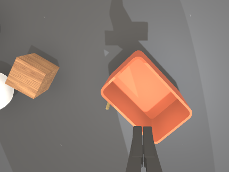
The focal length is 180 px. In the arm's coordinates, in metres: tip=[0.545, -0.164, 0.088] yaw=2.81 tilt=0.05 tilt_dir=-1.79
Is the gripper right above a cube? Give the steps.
Cube: at (31, 75)
Going straight down, the gripper lands at: (141, 83)
Error right in the picture ≈ -0.137 m
Error up in the picture ≈ 0.020 m
Picture right, in the arm's axes = (cos(yaw), sin(yaw)) = (cos(2.81), sin(2.81)) = (-0.946, 0.326)
Picture up, in the arm's axes = (-sin(yaw), cos(yaw)) = (-0.326, -0.946)
Move = error right × picture right + error up × picture up = -0.137 × (-0.946, 0.326) + 0.020 × (-0.326, -0.946) = (0.123, -0.064) m
Target = tip + move = (0.545, -0.164) + (0.123, -0.064) = (0.668, -0.228) m
Length of the move = √(0.123² + (-0.064)²) = 0.139 m
Lined up (within 0.02 m)? 0.139 ≥ 0.02, so no
